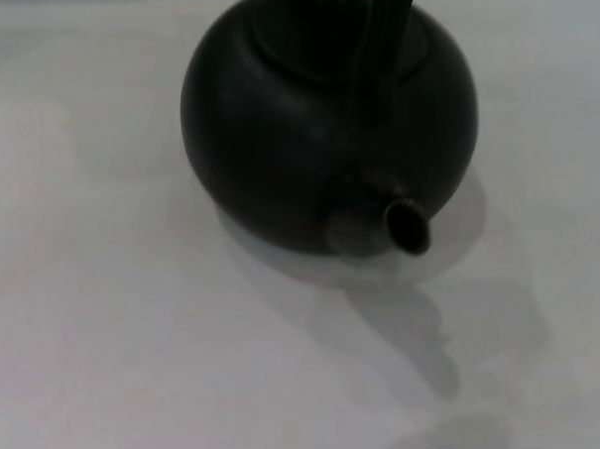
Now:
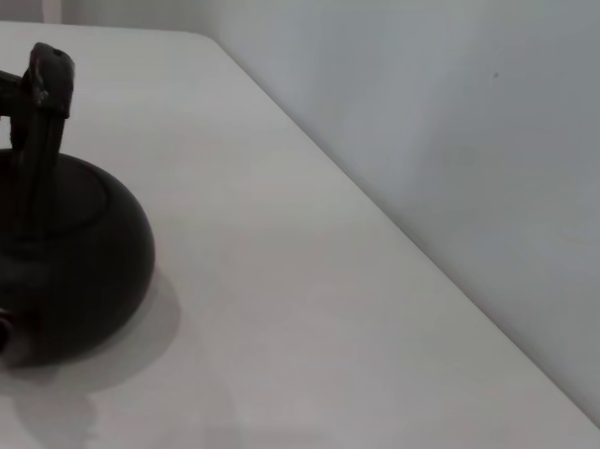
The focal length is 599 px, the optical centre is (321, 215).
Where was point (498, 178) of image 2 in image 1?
out of view
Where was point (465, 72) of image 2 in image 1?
out of view
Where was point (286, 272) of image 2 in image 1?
[592, 154]
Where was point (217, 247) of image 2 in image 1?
[499, 117]
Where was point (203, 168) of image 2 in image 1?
[470, 16]
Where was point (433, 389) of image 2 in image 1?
out of view
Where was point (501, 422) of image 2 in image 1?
out of view
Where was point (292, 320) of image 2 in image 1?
out of view
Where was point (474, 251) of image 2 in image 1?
out of view
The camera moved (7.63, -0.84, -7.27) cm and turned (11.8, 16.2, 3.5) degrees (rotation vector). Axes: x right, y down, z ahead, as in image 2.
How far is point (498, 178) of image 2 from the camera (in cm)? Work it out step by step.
In image 1: out of view, so can't triangulate
Depth by eye ≈ 44.0 cm
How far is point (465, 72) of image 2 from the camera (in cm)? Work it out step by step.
In image 1: out of view, so can't triangulate
Depth by eye ≈ 44.9 cm
